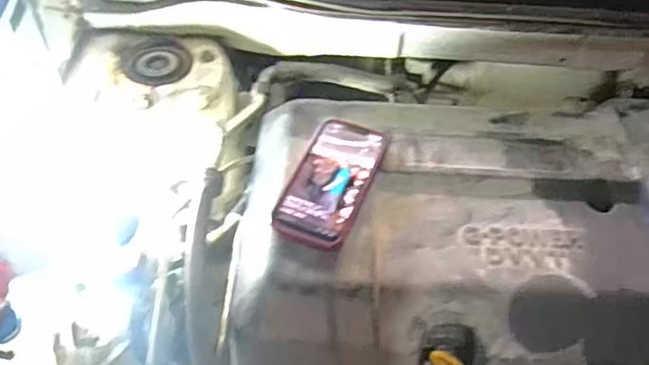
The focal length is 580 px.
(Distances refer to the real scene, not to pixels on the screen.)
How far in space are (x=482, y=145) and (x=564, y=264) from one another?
15.6 centimetres

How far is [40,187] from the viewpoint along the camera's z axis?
2.198ft

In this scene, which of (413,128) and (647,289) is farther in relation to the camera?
(413,128)

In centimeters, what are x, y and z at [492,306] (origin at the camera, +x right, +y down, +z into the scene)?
(15.4, 11.4, 53.3)

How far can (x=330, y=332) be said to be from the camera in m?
0.532

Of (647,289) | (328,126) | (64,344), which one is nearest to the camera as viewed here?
(647,289)

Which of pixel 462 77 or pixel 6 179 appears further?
pixel 462 77

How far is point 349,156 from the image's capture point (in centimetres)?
60.1

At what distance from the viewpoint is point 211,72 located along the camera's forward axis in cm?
76.6

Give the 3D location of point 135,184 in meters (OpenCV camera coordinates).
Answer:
(-0.242, 0.003, 0.742)

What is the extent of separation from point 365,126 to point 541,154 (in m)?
0.195

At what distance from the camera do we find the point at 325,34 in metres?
0.840

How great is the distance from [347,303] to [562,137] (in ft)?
1.037

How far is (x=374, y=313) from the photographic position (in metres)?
0.535

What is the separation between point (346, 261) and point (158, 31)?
1.548 ft

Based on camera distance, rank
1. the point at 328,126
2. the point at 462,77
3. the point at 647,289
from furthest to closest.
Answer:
the point at 462,77, the point at 328,126, the point at 647,289

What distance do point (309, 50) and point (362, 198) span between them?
1.075 feet

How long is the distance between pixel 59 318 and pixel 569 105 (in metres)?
0.867

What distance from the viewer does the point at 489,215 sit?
58.8 cm

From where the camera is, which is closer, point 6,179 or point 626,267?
point 626,267

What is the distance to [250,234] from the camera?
1.865 ft

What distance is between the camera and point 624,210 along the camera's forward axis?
1.947 feet

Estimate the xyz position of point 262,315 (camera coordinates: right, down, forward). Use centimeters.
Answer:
(-5.7, 12.2, 53.4)
